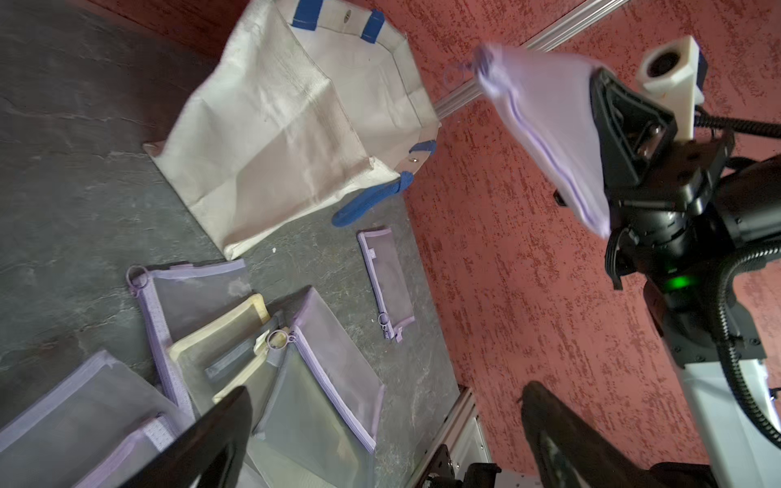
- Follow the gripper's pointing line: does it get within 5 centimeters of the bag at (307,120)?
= No
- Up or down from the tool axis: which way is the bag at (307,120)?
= up
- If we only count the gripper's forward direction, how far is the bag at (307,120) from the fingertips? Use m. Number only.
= 0.206
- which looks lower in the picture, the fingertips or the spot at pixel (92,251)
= The fingertips
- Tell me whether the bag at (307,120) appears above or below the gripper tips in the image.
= Above
